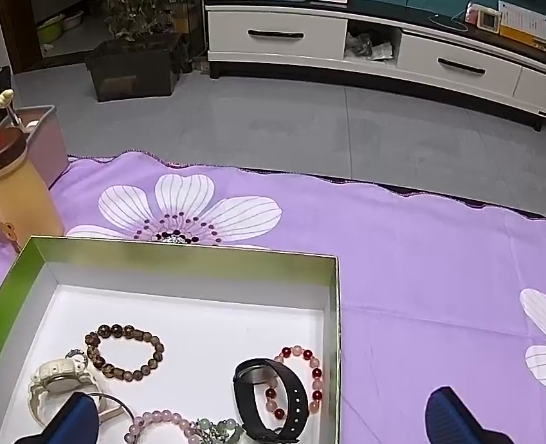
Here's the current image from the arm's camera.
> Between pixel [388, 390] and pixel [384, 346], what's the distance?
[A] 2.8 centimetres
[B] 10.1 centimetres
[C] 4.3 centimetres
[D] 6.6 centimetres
C
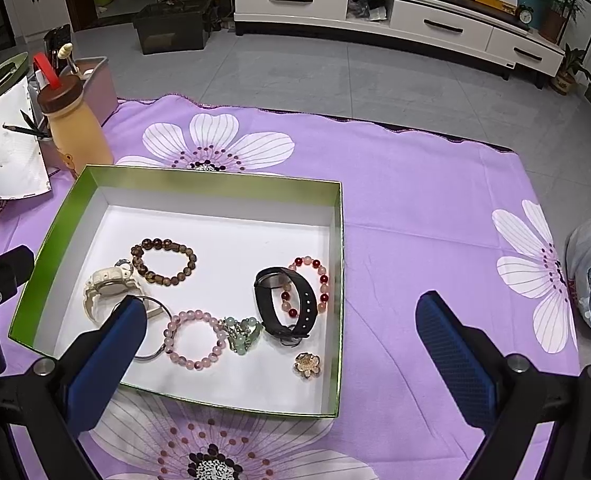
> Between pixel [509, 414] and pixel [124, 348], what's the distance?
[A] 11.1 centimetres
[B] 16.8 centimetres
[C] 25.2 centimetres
A
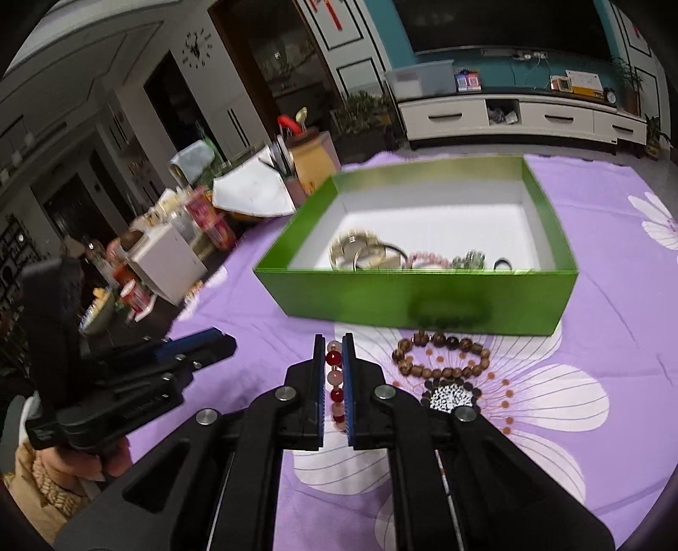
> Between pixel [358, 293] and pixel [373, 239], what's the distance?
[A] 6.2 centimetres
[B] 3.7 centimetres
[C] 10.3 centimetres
C
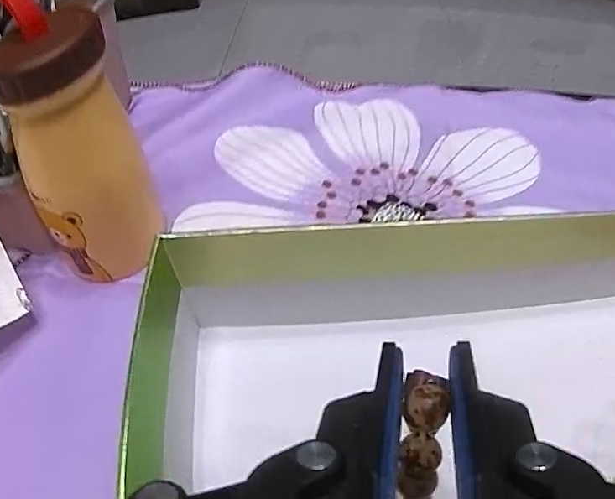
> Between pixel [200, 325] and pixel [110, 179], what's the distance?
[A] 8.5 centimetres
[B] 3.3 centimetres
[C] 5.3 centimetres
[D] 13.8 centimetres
A
